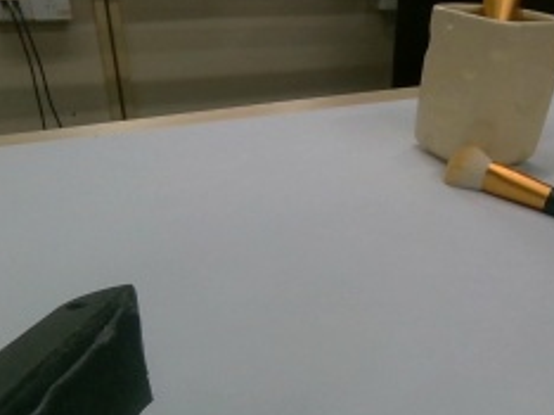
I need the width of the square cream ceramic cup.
9.9 centimetres

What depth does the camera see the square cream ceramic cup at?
34.9 centimetres

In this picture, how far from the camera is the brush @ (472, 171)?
36.7 centimetres

